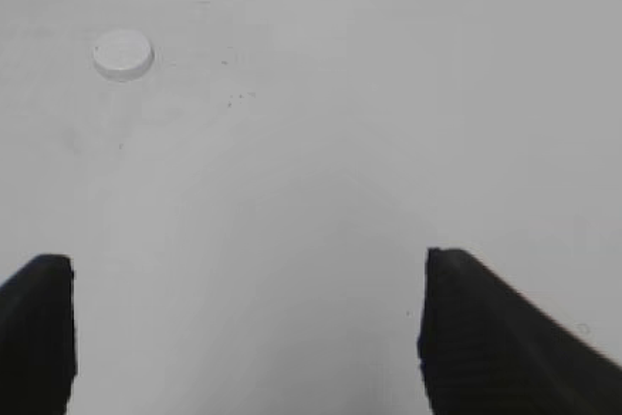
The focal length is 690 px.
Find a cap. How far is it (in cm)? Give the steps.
Position in the image: (124, 54)
Edge pixels: (91, 56), (154, 56)
Size in pixels = 154 - 91 = 63 px
True size ≈ 4.2 cm
Depth = focal length × true size / size in pixels = 690 × 4.2 / 63 = 46.0 cm
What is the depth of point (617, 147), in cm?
44.4
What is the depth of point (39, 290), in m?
0.102
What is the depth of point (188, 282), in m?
0.376
